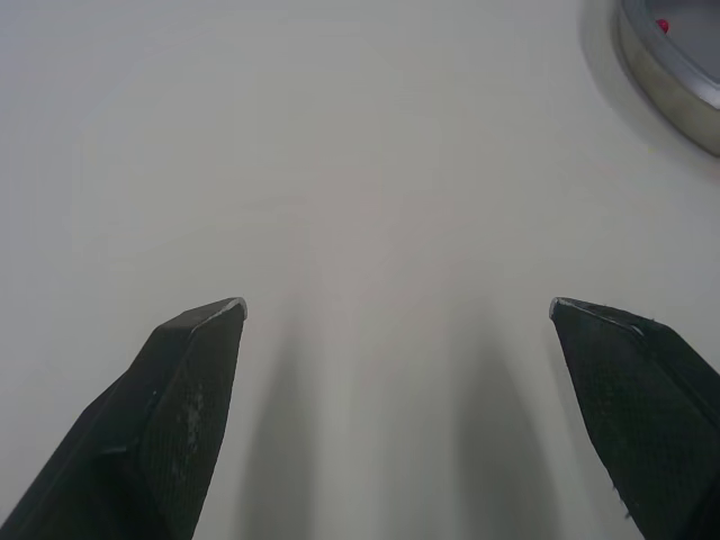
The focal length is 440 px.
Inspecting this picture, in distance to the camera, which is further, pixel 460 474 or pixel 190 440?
pixel 460 474

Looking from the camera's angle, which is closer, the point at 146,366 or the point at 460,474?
the point at 146,366

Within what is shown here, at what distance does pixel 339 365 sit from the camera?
0.423ft

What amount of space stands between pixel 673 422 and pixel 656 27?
7.31 inches

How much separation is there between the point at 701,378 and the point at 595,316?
0.073 feet

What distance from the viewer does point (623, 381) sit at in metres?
0.075

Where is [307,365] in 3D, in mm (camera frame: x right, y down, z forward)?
(-16, 27, 129)

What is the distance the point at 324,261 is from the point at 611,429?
93 millimetres

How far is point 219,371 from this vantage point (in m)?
0.084

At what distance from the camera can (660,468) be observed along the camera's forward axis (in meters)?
0.066

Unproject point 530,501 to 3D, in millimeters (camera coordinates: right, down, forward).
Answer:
(41, 56, 108)

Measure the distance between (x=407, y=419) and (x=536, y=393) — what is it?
3.6 centimetres

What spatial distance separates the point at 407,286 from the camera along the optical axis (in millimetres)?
140

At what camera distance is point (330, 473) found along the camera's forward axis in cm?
11.5

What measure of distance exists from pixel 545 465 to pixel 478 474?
0.017 metres

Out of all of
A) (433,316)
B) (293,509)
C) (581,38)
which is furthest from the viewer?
(581,38)

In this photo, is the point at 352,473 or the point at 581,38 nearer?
the point at 352,473

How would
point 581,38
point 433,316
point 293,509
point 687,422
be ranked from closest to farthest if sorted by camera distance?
point 687,422, point 293,509, point 433,316, point 581,38

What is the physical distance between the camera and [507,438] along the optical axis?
11.6 centimetres

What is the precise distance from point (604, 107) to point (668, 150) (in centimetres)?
3.1

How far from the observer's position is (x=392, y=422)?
12.0 cm

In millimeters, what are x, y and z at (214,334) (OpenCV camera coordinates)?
(-28, 12, 82)

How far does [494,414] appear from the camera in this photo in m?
0.119
